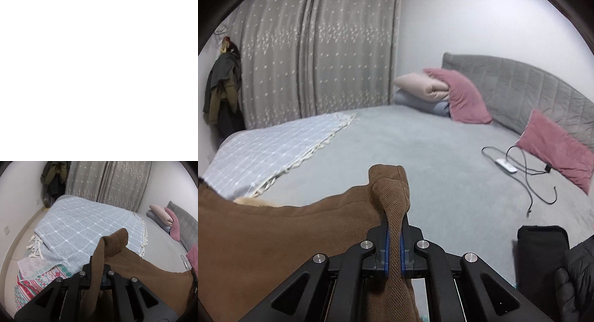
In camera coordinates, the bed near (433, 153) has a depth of 54.5 centimeters.
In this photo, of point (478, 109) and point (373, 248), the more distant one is point (478, 109).
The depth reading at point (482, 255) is 20.9 centimeters.
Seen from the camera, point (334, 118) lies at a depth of 87.1 centimeters.
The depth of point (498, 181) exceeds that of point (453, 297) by 38.1 centimeters.
